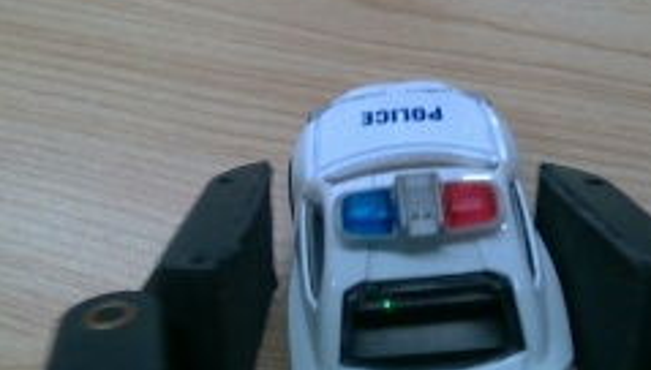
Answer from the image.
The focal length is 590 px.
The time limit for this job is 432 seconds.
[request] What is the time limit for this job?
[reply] The time limit is 432 seconds.
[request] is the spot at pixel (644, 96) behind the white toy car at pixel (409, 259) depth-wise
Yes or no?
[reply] Yes
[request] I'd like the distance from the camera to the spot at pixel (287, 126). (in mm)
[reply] 131
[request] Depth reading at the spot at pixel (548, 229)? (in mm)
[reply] 89
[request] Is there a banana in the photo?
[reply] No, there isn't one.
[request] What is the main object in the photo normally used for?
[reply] It is normally used as a toy for play.
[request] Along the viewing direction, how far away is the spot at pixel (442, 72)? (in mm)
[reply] 133
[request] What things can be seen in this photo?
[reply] A white toy police car, two dark gripper jaws and a light wood-grain surface are in view.
